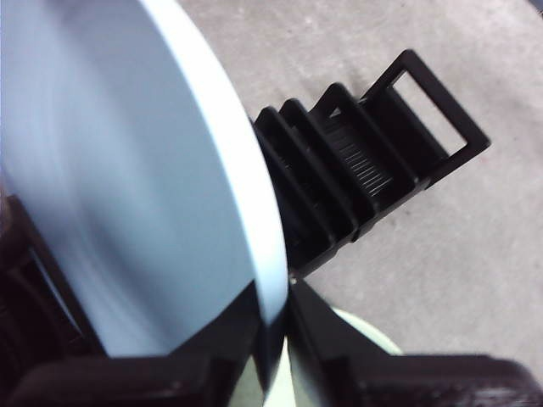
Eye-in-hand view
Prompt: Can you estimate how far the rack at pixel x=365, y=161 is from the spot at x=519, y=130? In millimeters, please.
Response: 339 mm

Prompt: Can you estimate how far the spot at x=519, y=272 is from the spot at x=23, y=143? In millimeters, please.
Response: 440 mm

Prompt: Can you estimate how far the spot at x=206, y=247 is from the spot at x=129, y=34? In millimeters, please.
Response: 77 mm

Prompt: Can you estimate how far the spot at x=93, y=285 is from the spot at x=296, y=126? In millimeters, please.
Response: 171 mm

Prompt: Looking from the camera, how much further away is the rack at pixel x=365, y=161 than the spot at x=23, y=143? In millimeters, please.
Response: 128 mm

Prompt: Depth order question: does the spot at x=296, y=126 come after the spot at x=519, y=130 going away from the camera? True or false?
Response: false

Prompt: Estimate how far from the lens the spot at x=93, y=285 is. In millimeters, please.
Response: 195 mm

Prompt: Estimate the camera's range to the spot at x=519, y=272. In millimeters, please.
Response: 400 mm

